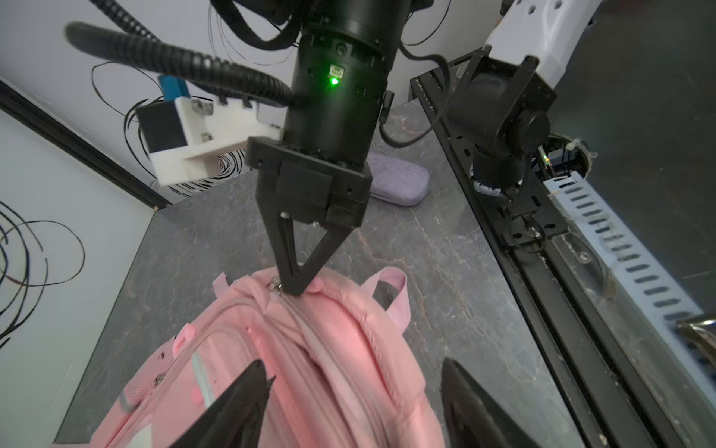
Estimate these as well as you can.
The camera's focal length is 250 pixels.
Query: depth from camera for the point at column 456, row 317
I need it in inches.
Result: 11 in
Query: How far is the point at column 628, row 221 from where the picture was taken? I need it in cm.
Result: 27 cm
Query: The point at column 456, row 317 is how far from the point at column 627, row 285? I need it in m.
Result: 0.16 m
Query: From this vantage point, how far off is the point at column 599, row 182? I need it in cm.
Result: 30 cm
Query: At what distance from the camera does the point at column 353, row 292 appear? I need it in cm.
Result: 18 cm
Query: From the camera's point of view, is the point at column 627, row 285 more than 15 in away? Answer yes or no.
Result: no
